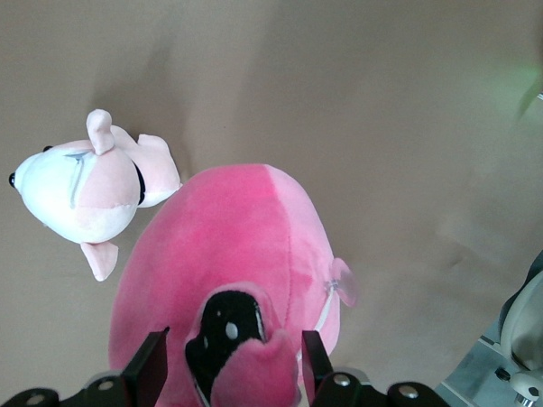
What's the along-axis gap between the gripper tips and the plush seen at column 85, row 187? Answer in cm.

16.3 cm

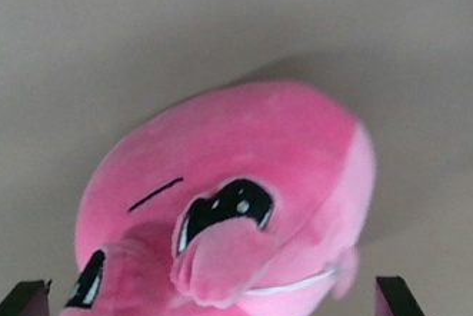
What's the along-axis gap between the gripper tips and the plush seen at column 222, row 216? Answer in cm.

5.8 cm

